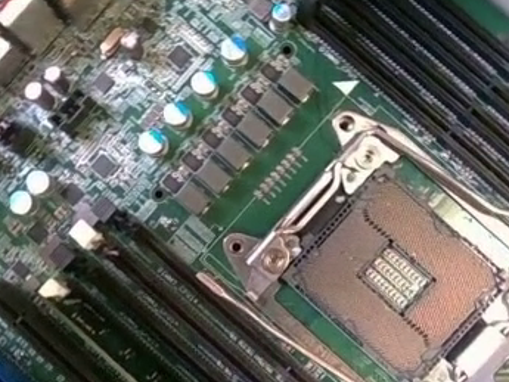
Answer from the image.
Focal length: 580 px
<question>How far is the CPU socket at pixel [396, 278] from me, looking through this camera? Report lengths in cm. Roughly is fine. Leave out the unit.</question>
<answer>20</answer>
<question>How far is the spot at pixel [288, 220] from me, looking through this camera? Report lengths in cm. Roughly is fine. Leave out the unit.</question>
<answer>20</answer>
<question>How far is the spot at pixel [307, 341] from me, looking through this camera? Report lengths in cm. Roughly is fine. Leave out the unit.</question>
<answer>19</answer>
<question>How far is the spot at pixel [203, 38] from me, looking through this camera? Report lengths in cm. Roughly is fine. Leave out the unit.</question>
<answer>21</answer>
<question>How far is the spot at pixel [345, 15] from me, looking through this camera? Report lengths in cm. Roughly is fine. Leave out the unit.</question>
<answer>20</answer>
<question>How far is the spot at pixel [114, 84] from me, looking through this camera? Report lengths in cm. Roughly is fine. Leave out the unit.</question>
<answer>21</answer>
